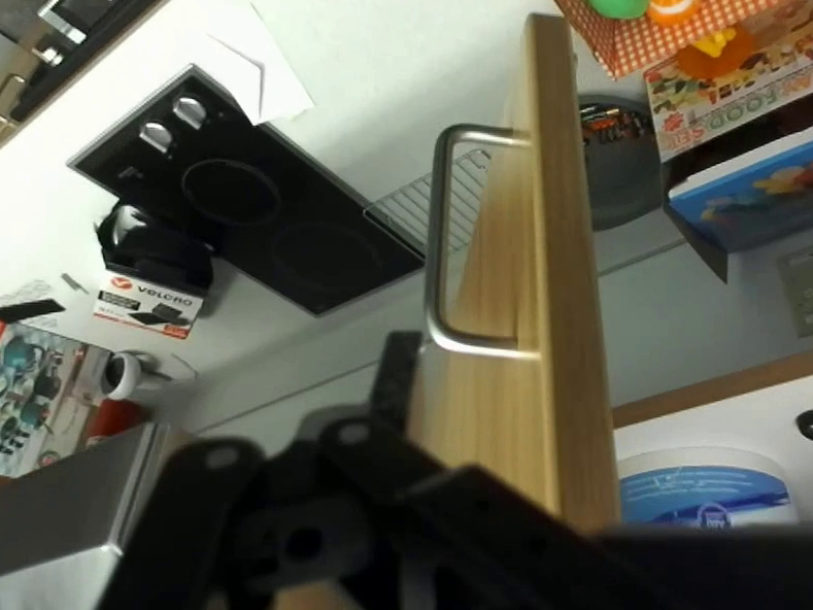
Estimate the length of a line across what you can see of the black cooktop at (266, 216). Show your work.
Actual size ≈ 48.7 cm
Edges: (132, 116), (367, 292)
Apparent size = sqrt((367 - 132)^2 + (292 - 116)^2) = 294 px
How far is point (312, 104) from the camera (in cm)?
101.2
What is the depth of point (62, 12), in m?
1.263
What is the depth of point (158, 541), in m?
0.092
